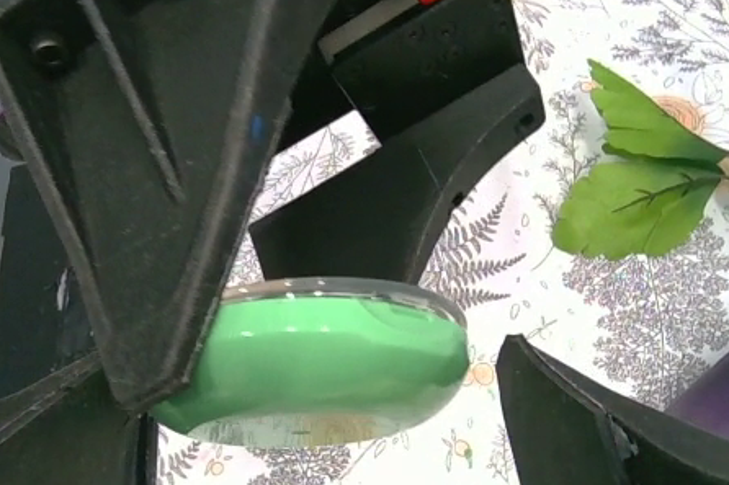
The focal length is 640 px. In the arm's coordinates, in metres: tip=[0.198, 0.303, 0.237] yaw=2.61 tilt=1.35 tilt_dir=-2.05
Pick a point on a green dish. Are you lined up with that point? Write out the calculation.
Green dish: pixel (335, 360)
Where the gripper would land, going straight down: (318, 355)
Error right in the image ≈ 0.012 m
Error up in the image ≈ -0.015 m
Image right, in the arm's axes = (cos(yaw), sin(yaw)) = (cos(2.61), sin(2.61)) = (-0.862, 0.507)
Image up, in the arm's axes = (-sin(yaw), cos(yaw)) = (-0.507, -0.862)
Move = error right * image right + error up * image up = 0.012 * (-0.862, 0.507) + (-0.015) * (-0.507, -0.862) = (-0.003, 0.019) m
New position = tip + move = (0.198, 0.303) + (-0.003, 0.019) = (0.195, 0.322) m
Length of the move = sqrt((-0.003)^2 + 0.019^2) = 0.019 m
Lined up (within 0.02 m)? 0.019 < 0.02, so yes
